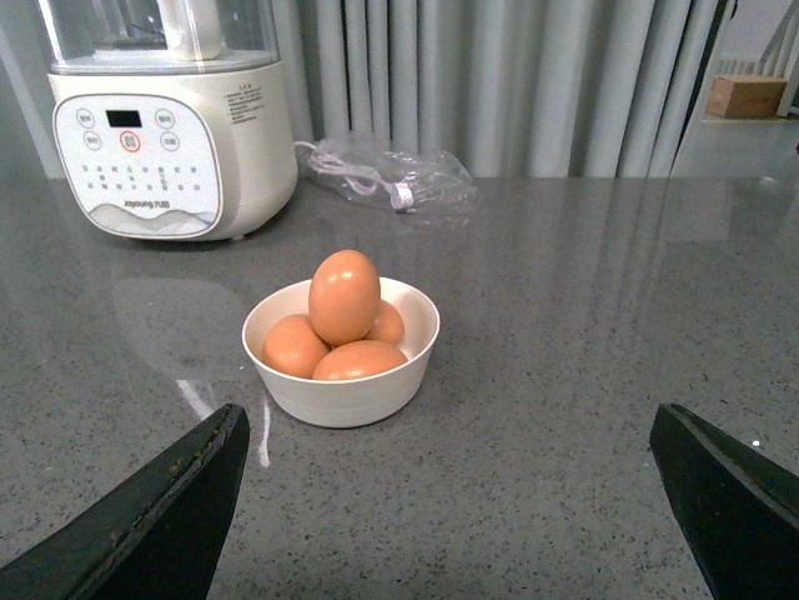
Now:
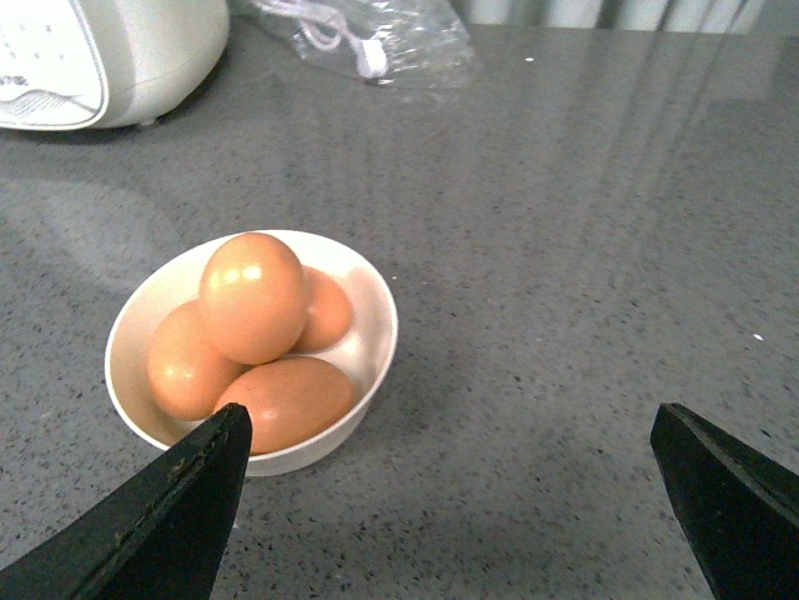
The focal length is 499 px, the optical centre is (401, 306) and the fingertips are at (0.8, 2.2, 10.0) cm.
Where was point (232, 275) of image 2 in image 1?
[333, 277]
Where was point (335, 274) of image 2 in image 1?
[391, 300]
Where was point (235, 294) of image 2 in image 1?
[334, 289]
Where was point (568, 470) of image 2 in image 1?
[573, 425]
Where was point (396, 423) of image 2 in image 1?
[440, 400]
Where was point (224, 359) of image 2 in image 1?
[319, 341]
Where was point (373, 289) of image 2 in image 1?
[420, 303]
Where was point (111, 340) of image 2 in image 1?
[244, 329]
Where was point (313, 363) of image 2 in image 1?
[380, 343]
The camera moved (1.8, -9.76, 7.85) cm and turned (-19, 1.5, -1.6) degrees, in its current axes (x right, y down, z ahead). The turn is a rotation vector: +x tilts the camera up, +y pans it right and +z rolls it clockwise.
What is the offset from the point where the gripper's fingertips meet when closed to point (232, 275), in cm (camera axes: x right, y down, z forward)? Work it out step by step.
In image 1: (333, 277)
Lens distortion: small
With the camera's turn undone = (333, 277) rotated by (19, -1.5, 1.6) degrees = (317, 98)
Parallax in y = 98 - 275 = -177 px
Pixels from centre = 98 - 306 = -208 px
Depth = (focal length * move down - pixels from centre * move ahead) / parallax = (499 * (-9.76) - (-208) * 7.85) / (-177) = (-4870.24 - (-1632.8)) / (-177) = -3237.44 / (-177) = 18.3 cm
Right of the camera = (x - centre x) * depth / focal length = (232 - 401) * 18.3 / 499 = -6.2 cm
Down from the camera = (y - centre y) * depth / focal length = (275 - 306) * 18.3 / 499 = -1.1 cm
From the fingertips = (right, down, depth) - fingertips = (-6.2, -1.1, 18.3) - (0.8, 2.2, 10.0) = (-7.0, -3.3, 8.3) cm
Between the fingers? no
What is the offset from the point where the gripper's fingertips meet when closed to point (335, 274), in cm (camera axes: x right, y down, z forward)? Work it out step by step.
In image 1: (391, 300)
Lens distortion: small
With the camera's turn undone = (391, 300) rotated by (19, -1.5, 1.6) degrees = (379, 127)
Parallax in y = 127 - 274 = -147 px
Pixels from centre = 127 - 306 = -179 px
Depth = (focal length * move down - pixels from centre * move ahead) / parallax = (499 * (-9.76) - (-179) * 7.85) / (-147) = (-4870.24 - (-1405.15)) / (-147) = -3465.09 / (-147) = 23.6 cm
Right of the camera = (x - centre x) * depth / focal length = (335 - 401) * 23.6 / 499 = -3.1 cm
Down from the camera = (y - centre y) * depth / focal length = (274 - 306) * 23.6 / 499 = -1.5 cm
From the fingertips = (right, down, depth) - fingertips = (-3.1, -1.5, 23.6) - (0.8, 2.2, 10.0) = (-3.9, -3.7, 13.6) cm
Between the fingers? no
